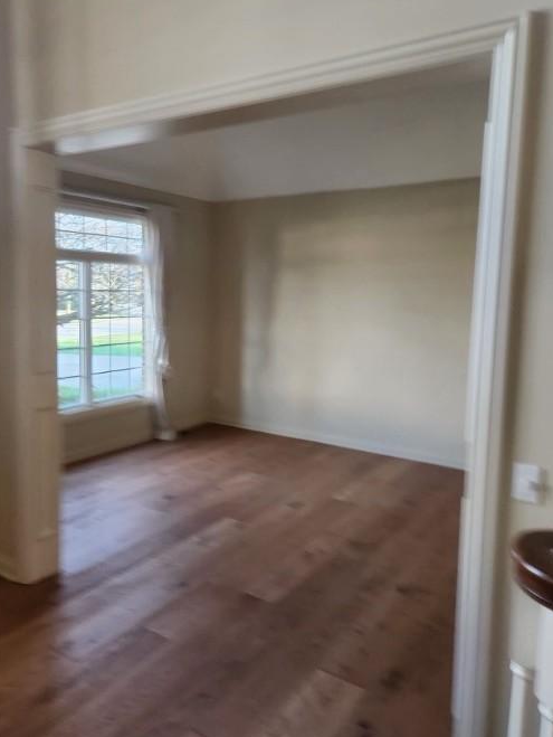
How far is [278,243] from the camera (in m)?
5.97

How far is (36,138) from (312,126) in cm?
257

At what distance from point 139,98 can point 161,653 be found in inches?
92.8

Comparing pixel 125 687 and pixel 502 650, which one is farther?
pixel 125 687

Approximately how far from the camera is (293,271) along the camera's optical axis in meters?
5.92

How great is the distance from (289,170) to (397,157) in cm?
108

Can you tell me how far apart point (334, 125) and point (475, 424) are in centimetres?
356

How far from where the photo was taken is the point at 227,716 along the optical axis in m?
2.11

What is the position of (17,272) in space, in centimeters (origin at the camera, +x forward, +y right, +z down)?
(280, -134, -50)

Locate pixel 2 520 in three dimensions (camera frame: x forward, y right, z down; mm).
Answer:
(3022, -1507, 834)

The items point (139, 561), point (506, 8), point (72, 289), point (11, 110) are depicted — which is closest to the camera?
point (506, 8)

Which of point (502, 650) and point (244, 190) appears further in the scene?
point (244, 190)

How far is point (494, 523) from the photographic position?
5.39 ft

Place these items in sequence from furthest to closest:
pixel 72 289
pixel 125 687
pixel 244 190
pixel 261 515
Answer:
1. pixel 244 190
2. pixel 72 289
3. pixel 261 515
4. pixel 125 687

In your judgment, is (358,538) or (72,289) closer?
(358,538)

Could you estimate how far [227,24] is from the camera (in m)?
1.94

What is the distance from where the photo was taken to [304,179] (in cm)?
546

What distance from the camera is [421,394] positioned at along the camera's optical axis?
17.4 ft

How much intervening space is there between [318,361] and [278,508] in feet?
6.96

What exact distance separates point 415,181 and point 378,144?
1.98 feet

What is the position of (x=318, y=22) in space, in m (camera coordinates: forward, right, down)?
(1.76, 0.14, -1.13)

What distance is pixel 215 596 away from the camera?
291cm

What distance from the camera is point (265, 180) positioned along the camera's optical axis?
565 centimetres
